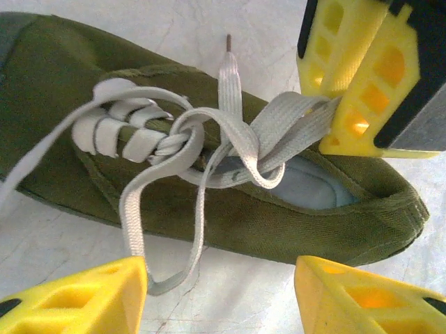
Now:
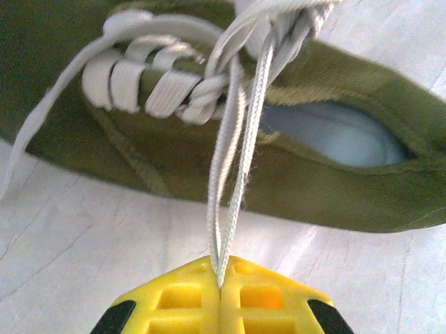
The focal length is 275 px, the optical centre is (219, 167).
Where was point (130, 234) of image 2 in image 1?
hidden
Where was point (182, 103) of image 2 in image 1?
[152, 153]
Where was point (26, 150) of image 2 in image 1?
[17, 188]
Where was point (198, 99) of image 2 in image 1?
[164, 150]
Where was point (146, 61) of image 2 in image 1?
[125, 119]
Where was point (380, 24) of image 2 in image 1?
hidden
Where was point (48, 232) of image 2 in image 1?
[24, 265]
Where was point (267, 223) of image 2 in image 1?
[233, 261]
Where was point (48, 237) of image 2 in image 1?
[23, 271]
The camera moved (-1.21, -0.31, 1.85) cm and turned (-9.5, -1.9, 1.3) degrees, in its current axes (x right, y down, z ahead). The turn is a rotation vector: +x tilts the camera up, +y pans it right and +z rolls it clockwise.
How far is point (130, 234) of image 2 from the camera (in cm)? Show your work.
Match in image 1: hidden, so can't triangulate
Estimated depth ≈ 15.0 cm
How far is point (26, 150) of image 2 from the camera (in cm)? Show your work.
Match in image 1: (17, 188)
Lens distortion: small
Corrected for the turn = (17, 188) rotated by (9.5, 1.9, -1.3) degrees = (31, 147)
Shift in x = 31 − 26 = 5 px, too small to triangulate
Estimated depth ≈ 11.9 cm
